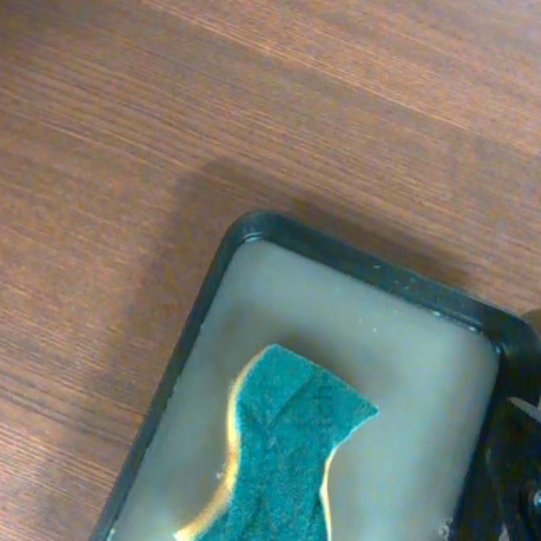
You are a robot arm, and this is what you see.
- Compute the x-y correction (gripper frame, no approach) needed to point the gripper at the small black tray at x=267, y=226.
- Move the gripper 0.025 metres right and 0.064 metres down.
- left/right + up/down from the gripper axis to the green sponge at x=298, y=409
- To line the gripper up with the green sponge at x=298, y=409 in its own frame, it should move 0.038 metres right and 0.132 metres down.
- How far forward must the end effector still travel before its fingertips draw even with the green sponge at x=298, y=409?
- About 0.146 metres.
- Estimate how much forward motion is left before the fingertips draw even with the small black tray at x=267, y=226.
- Roughly 0.228 metres ahead of the tips.
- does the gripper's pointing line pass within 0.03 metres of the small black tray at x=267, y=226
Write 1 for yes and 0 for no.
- 0
